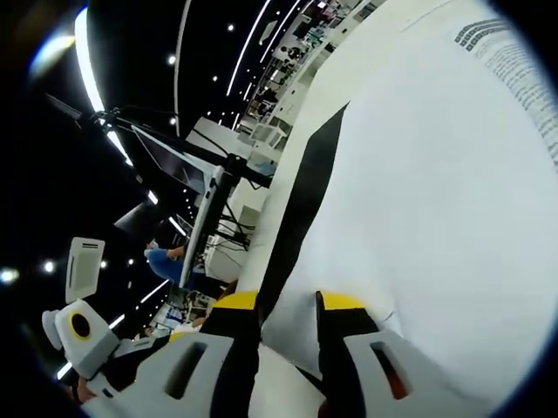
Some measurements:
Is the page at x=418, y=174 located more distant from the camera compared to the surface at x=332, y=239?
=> Nope
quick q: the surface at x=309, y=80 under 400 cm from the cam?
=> Yep
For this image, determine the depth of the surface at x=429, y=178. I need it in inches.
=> Approximately 3.0 in
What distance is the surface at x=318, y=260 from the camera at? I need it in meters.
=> Approximately 0.148 m
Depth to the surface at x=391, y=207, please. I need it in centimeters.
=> Approximately 9.8 cm
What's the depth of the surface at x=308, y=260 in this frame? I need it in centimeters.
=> Approximately 16.2 cm
